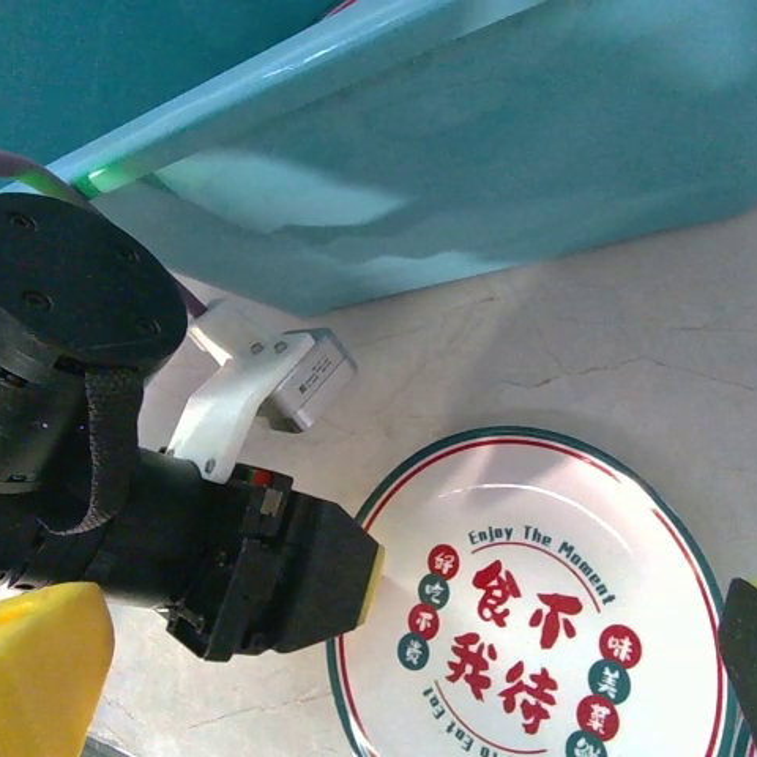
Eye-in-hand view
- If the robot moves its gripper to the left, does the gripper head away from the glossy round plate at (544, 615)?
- Yes
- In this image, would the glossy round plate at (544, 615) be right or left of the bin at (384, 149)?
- Right
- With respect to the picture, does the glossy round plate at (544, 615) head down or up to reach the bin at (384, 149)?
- Up
